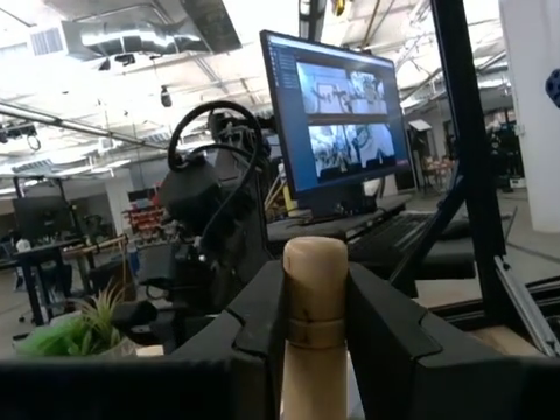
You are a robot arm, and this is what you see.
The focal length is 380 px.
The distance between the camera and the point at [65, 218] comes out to 374.8 centimetres.
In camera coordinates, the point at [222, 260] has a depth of 39.3 centimetres.
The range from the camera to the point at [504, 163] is 523.1 centimetres.
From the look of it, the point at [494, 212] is 56.4 centimetres from the camera.
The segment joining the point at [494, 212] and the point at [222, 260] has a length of 42.2 centimetres.
